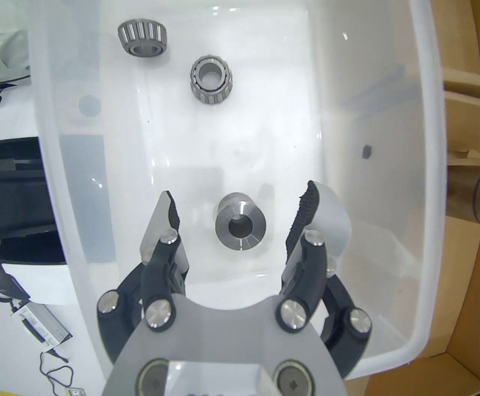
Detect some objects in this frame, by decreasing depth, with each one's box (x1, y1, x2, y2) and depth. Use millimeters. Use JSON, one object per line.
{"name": "translucent plastic bin", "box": [30, 0, 446, 377], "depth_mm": 166}
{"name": "metal cylindrical bushing", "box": [190, 55, 232, 104], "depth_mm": 160}
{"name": "metal cylindrical bushing", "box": [215, 192, 266, 250], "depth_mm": 132}
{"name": "metal cylindrical bushing", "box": [118, 19, 167, 57], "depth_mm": 128}

